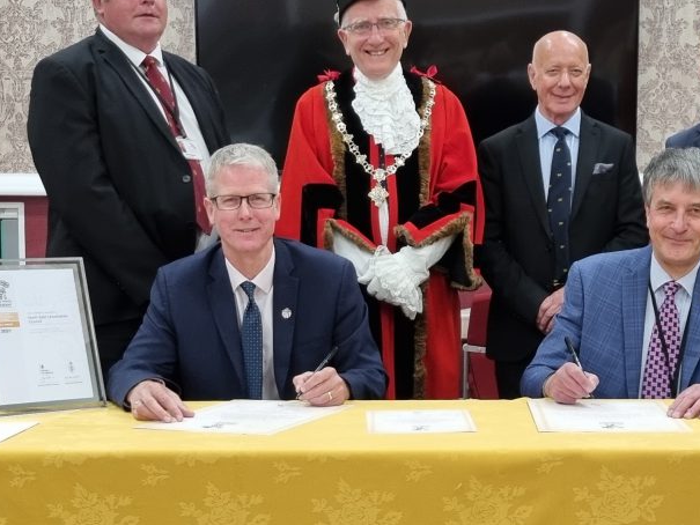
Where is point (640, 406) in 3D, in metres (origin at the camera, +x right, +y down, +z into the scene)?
(0.53, 0.27, 1.99)

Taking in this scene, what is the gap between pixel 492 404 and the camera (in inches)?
80.3

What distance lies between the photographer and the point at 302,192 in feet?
9.10

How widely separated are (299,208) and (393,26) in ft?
1.69

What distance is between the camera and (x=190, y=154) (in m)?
2.72

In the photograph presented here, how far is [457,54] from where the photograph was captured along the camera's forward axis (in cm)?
475

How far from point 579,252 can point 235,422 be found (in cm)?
130

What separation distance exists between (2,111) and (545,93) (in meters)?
2.85

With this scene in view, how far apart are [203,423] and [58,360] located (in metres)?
0.35

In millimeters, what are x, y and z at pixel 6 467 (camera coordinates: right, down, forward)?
(-528, 316, 1712)

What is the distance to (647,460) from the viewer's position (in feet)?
5.39

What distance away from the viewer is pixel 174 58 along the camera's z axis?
114 inches

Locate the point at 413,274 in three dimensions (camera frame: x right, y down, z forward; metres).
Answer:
(0.16, 0.03, 2.67)

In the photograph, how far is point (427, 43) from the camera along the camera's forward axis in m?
4.77

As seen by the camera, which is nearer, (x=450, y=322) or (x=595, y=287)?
(x=595, y=287)

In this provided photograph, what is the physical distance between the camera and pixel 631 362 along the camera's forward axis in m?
2.16

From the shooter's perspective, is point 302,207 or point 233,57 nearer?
point 302,207

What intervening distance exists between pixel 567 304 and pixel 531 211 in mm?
690

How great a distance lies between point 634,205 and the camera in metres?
2.91

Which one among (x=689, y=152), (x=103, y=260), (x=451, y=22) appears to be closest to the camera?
(x=689, y=152)

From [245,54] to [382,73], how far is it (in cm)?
212

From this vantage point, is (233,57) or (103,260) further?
(233,57)

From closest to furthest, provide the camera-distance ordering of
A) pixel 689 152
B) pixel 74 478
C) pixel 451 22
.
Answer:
pixel 74 478 → pixel 689 152 → pixel 451 22
